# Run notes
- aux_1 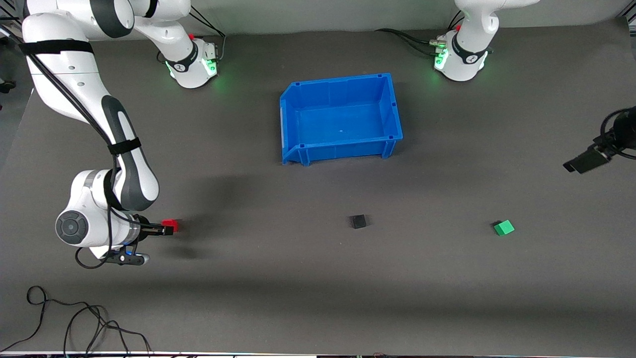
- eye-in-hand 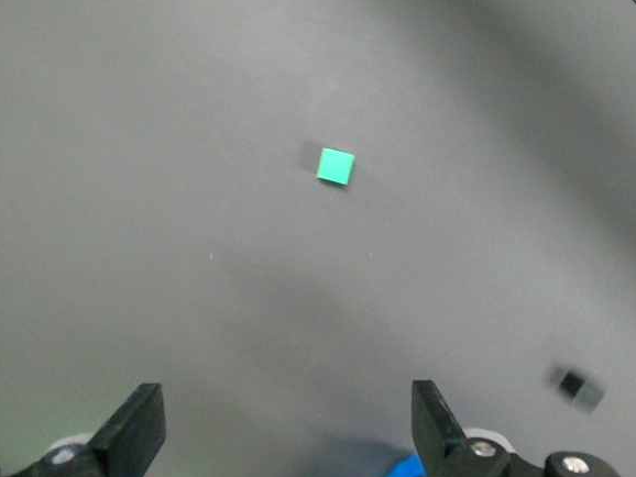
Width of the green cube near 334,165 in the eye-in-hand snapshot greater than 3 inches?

No

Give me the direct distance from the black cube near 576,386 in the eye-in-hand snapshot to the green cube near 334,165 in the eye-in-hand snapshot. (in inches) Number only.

18.3

